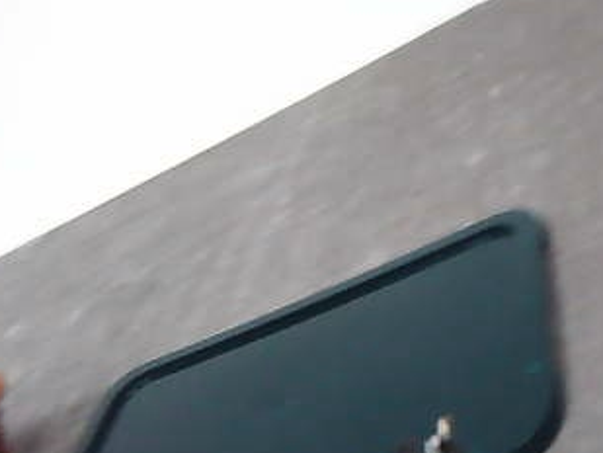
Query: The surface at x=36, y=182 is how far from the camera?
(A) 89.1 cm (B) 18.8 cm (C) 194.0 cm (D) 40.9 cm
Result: (A)
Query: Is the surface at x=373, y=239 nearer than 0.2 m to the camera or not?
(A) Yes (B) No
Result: (B)
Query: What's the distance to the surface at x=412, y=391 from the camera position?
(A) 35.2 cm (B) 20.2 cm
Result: (A)
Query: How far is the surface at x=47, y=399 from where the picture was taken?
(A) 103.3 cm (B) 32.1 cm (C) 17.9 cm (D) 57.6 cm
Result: (D)
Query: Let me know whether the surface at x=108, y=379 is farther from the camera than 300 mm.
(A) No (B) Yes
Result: (B)
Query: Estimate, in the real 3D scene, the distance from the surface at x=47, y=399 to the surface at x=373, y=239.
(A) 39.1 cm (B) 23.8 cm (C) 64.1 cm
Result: (B)
